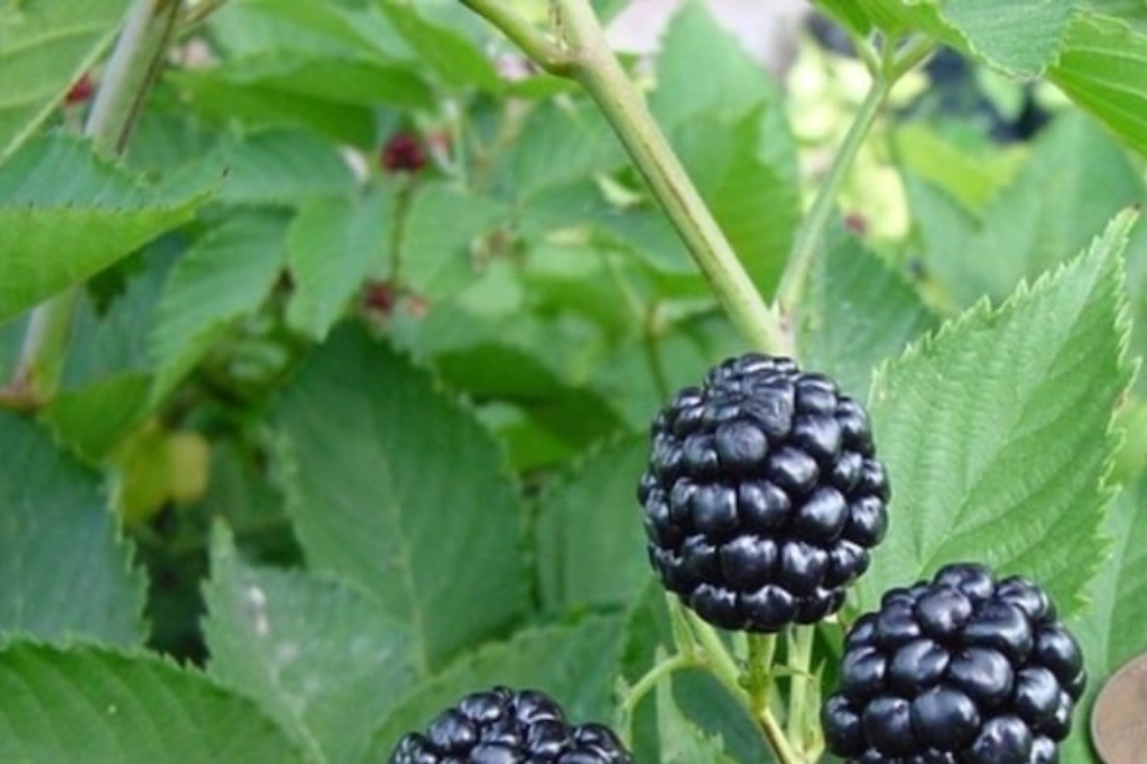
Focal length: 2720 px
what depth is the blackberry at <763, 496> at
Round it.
26 cm
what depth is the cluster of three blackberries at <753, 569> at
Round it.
26 cm
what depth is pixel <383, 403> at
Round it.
41 cm
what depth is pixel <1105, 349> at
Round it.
29 cm
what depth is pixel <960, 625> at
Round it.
26 cm
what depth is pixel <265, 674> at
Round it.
36 cm
